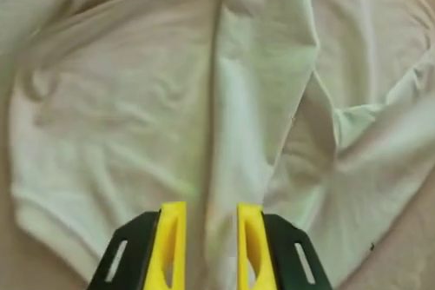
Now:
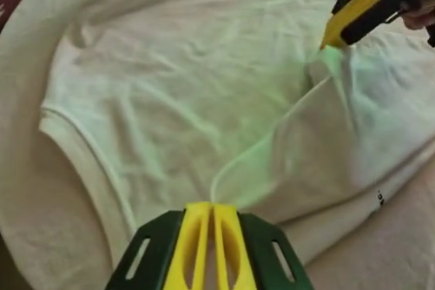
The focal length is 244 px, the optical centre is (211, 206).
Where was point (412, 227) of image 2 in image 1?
[400, 252]
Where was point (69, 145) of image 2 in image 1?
[56, 236]
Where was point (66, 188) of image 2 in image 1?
[63, 272]
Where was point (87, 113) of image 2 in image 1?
[63, 193]
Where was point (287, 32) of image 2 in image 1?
[272, 51]
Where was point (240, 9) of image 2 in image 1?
[214, 23]
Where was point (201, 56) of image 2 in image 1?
[176, 99]
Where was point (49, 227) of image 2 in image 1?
out of view
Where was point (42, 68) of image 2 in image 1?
out of view
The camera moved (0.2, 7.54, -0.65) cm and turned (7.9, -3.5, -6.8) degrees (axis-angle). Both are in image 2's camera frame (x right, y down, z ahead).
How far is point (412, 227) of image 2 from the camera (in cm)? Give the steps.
Same point in image 1: (400, 252)
Lens distortion: too large to triangulate
Depth by eye ≈ 18.5 cm
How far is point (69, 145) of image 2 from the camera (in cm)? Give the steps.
Same point in image 1: (56, 236)
Lens distortion: too large to triangulate
Depth by eye ≈ 16.2 cm
